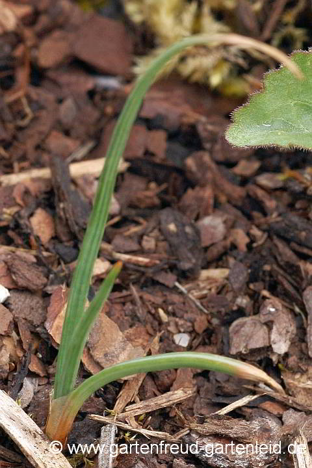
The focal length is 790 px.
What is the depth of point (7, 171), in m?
0.238
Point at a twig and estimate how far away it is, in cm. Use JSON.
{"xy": [136, 429], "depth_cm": 17.7}
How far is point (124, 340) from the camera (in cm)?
19.3
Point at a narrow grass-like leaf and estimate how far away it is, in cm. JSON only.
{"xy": [108, 187], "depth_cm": 16.9}
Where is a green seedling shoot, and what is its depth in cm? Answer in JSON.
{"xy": [88, 258], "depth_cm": 16.4}
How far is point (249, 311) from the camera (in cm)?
20.6
